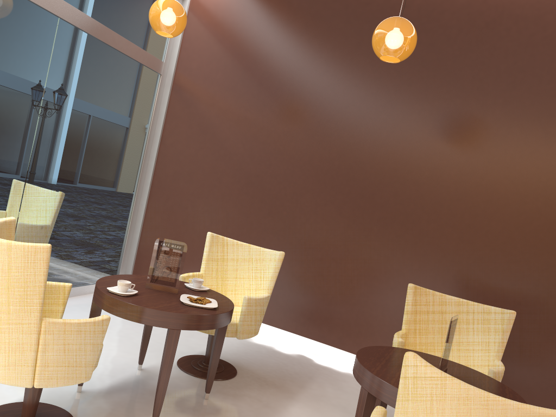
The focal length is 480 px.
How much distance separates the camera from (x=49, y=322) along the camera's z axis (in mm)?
2144

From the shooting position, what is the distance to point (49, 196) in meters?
4.32

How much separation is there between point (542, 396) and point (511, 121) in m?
2.26

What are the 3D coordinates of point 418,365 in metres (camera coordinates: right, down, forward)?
(0.46, 0.51, 1.56)

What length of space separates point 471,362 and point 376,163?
2.04 m

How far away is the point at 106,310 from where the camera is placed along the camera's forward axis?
2.73 metres

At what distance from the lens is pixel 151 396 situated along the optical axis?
3.11 metres

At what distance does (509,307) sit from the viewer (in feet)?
13.2

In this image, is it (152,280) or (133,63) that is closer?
(152,280)

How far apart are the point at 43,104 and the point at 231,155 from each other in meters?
1.93

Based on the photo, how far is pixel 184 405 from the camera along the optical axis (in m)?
3.07

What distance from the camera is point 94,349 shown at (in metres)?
2.33

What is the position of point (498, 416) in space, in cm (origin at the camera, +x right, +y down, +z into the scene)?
(65, 62, 143)

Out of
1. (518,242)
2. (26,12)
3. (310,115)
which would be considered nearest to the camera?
(26,12)

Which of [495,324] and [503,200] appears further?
[503,200]

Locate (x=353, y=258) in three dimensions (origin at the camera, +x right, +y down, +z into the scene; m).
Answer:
(0.74, 0.49, 4.72)

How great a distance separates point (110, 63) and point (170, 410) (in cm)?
330

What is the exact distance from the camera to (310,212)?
4.93 m

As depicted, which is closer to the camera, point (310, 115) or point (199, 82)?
point (310, 115)

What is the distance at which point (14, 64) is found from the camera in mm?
3711

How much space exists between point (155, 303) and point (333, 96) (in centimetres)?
300

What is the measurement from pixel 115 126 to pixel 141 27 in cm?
106

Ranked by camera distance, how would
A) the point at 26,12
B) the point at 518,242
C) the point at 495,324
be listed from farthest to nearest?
the point at 518,242 → the point at 26,12 → the point at 495,324
